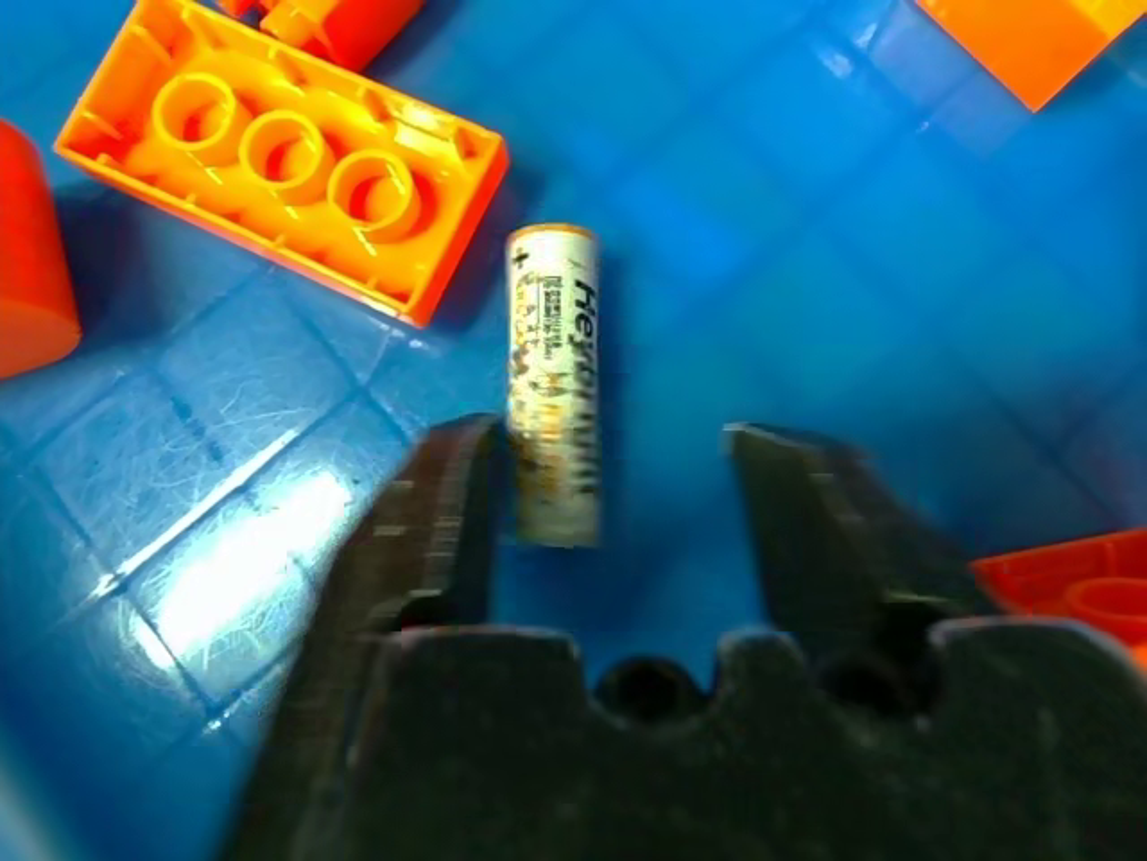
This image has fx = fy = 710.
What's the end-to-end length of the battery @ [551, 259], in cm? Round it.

5 centimetres

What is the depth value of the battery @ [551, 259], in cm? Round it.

11 centimetres

